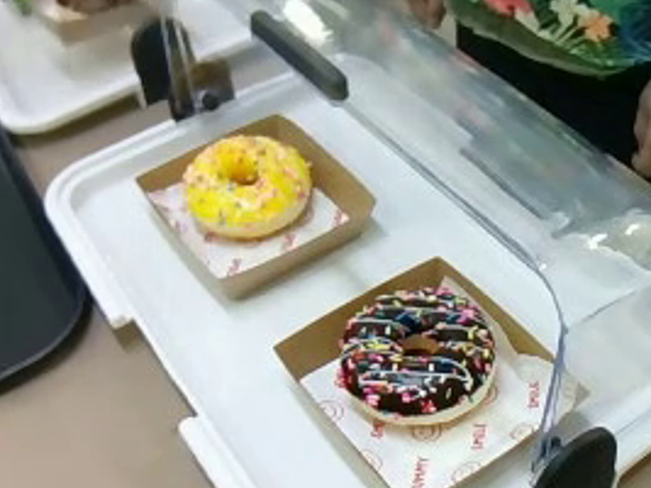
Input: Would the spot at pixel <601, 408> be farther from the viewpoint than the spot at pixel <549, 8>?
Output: no
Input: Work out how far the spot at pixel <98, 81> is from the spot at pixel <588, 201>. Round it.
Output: around 21 inches
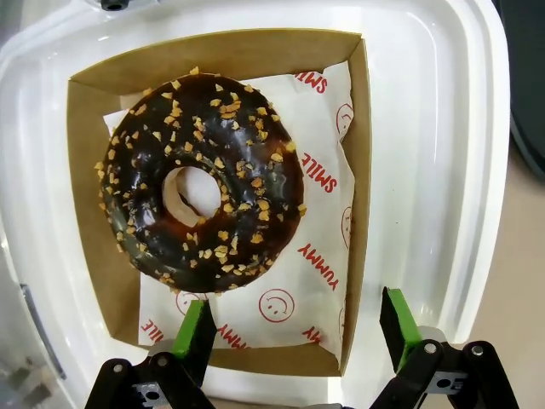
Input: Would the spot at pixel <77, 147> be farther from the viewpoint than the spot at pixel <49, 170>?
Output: no
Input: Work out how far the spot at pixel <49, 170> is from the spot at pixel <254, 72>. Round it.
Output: around 6 inches
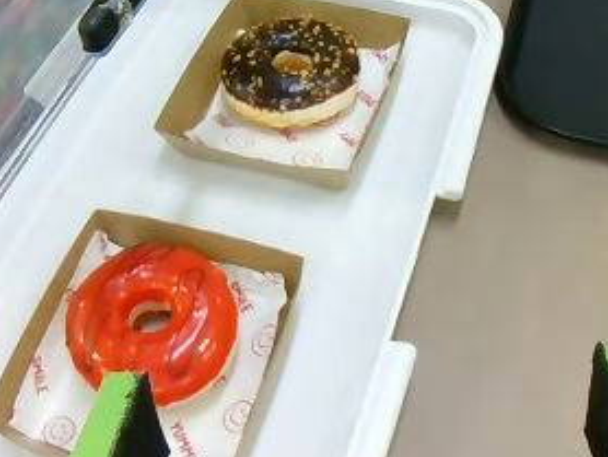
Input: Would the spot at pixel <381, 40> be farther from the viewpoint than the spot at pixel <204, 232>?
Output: yes
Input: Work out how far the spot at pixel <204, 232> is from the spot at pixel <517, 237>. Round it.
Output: around 7 inches
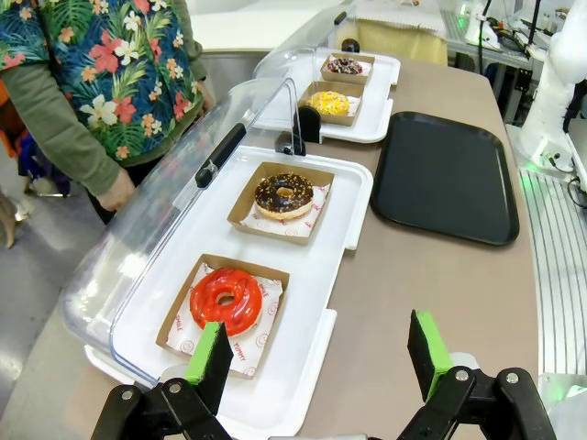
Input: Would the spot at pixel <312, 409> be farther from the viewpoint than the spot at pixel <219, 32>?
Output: no
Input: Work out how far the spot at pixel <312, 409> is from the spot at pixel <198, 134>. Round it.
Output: around 14 inches
